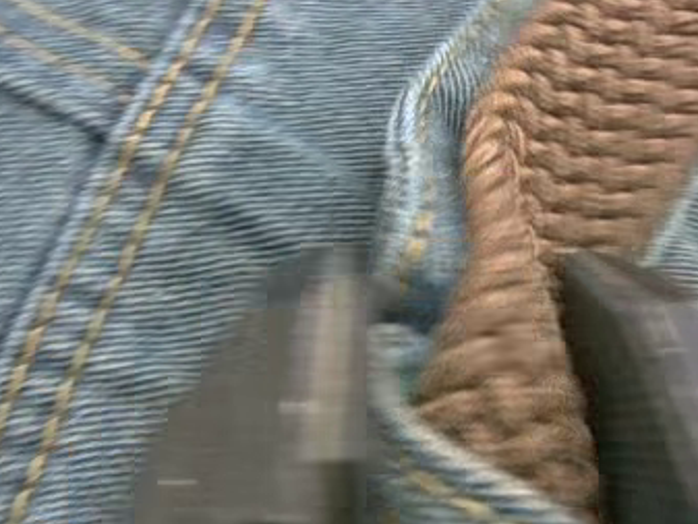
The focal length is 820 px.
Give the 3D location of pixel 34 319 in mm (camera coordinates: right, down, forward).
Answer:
(-37, 7, 97)

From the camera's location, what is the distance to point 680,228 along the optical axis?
0.113 m

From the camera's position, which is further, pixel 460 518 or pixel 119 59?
pixel 119 59

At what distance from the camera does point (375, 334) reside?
8.3 cm

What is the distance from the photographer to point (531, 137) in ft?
0.330

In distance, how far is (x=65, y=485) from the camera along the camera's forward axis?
9.1cm

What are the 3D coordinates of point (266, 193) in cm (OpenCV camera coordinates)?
(-1.1, -0.9, 10.9)

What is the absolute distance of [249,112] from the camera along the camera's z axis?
0.113 m

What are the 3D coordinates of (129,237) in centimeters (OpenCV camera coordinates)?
(-2.8, -0.3, 10.4)

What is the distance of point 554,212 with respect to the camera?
9.6 centimetres

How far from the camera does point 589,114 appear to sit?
0.336ft

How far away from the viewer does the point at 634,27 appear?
0.351ft

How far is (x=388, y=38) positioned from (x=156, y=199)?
4.4 centimetres

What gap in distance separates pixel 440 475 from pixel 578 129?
0.051 metres

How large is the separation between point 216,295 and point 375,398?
0.037 meters

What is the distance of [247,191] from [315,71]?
23mm

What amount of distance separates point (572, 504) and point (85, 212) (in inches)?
2.69

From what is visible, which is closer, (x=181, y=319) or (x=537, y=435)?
(x=537, y=435)

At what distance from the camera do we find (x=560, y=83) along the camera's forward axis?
0.104 metres

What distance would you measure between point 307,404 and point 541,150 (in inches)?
2.04

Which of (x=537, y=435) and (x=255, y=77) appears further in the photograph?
(x=255, y=77)
